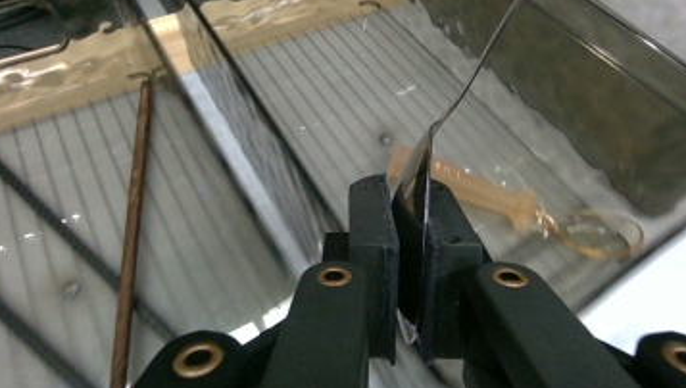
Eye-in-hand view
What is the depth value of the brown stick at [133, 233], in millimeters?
Around 199mm.
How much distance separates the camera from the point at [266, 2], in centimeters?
Around 27.9cm.
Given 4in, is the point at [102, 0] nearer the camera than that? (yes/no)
No.
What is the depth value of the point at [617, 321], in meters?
Around 0.192m.
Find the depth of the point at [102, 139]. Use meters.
Around 0.236m.
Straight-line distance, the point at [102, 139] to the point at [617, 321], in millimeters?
Around 283mm.
